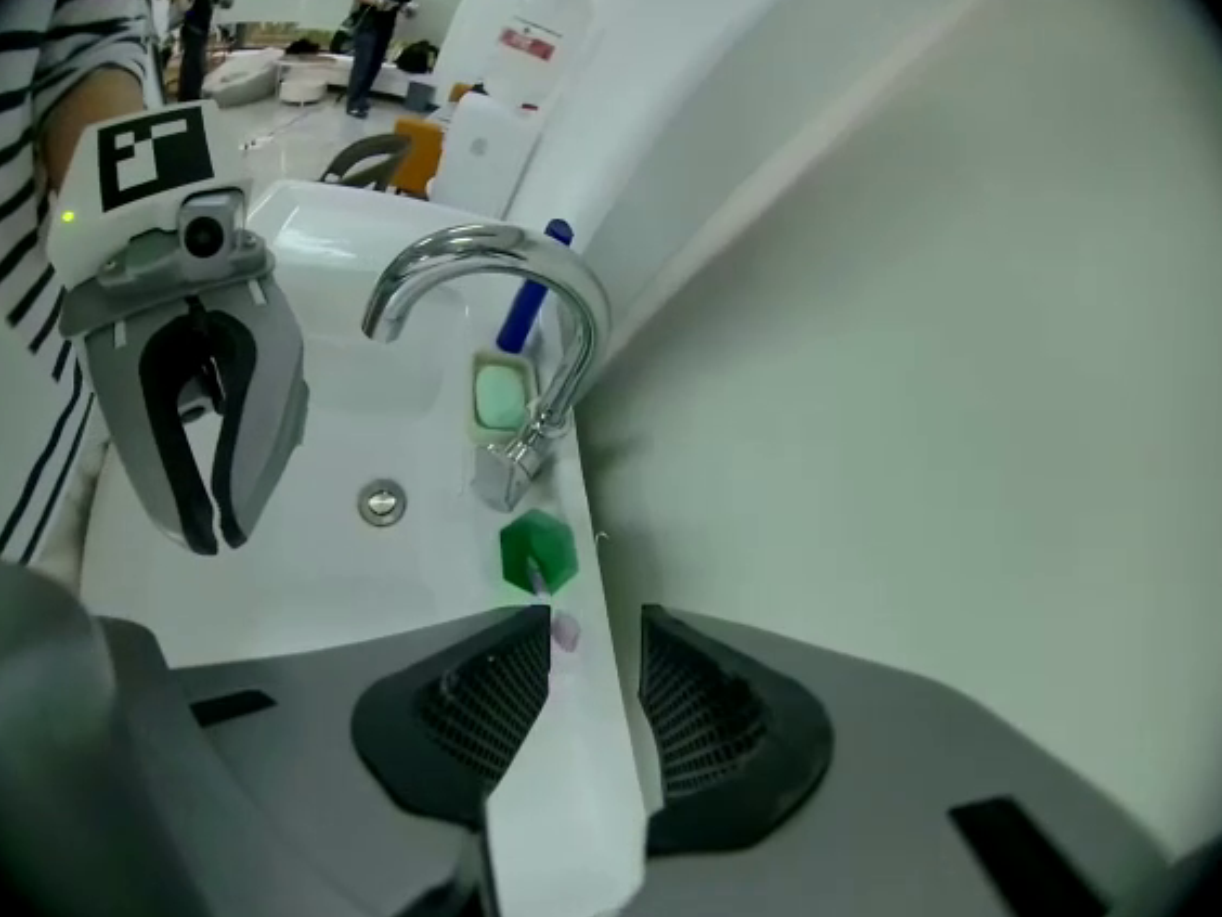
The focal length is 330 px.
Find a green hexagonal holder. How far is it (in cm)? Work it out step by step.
Position in the image: (538, 551)
Endpoints: (500, 556), (574, 550)
Size in the image = sqrt((574 - 500)^2 + (556 - 550)^2) = 74 px
True size: about 5.9 cm
Depth = focal length * true size / size in the image = 330 * 5.9 / 74 = 26.3 cm
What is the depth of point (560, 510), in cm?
33.5
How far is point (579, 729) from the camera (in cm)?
26.2
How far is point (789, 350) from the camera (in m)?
0.298
